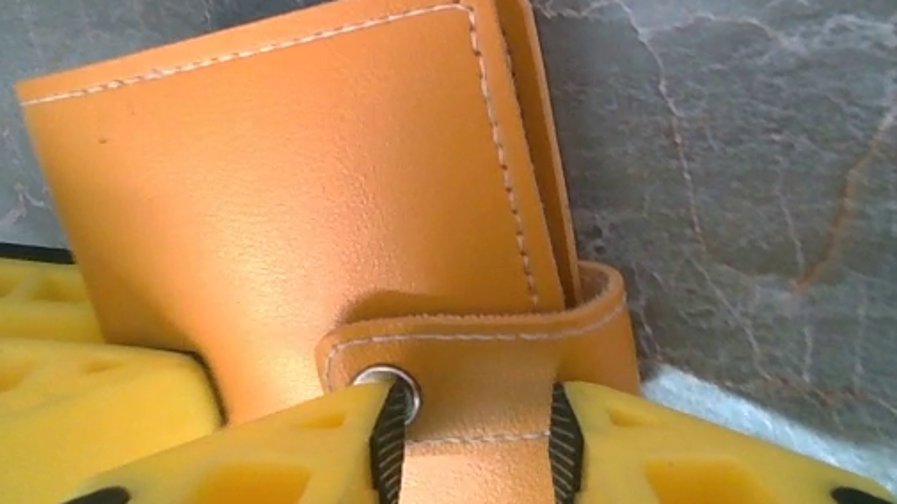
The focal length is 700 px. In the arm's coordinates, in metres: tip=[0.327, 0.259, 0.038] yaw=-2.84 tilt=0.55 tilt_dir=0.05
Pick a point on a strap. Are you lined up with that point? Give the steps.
Strap: pixel (485, 354)
Where the gripper would land: (477, 413)
Gap right in the image ≈ 0.002 m
Gap up in the image ≈ 0.009 m
Image right, in the arm's axes = (cos(yaw), sin(yaw)) = (cos(-2.84), sin(-2.84)) = (-0.955, -0.297)
Image up, in the arm's axes = (-sin(yaw), cos(yaw)) = (0.297, -0.955)
Move = gap right × image right + gap up × image up = 0.002 × (-0.955, -0.297) + 0.009 × (0.297, -0.955) = (0.001, -0.009) m
Target = tip + move = (0.327, 0.259) + (0.001, -0.009) = (0.328, 0.250) m
Distance to move = √(0.001² + (-0.009)²) = 0.009 m
Lined up (within 0.02 m)? 0.009 < 0.02, so yes
